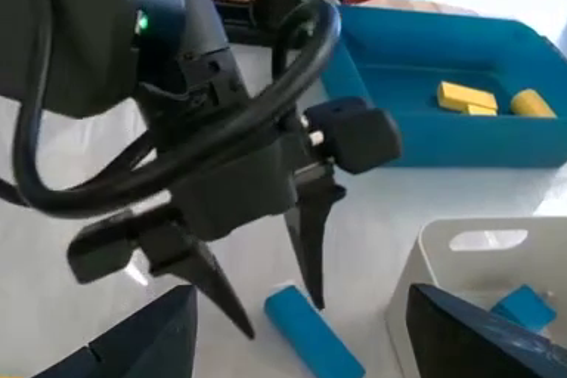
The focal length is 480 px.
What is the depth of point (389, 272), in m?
0.362
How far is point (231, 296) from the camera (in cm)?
26.0
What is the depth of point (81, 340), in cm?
29.0
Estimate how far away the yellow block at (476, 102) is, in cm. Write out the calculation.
True span ≈ 6.5 cm
Endpoints: (438, 93), (497, 107)
Span in pixels = √((497 − 438)² + (107 − 93)²) = 61 px
Depth = focal length × true span / span in pixels = 480 × 6.5 / 61 = 51.1 cm
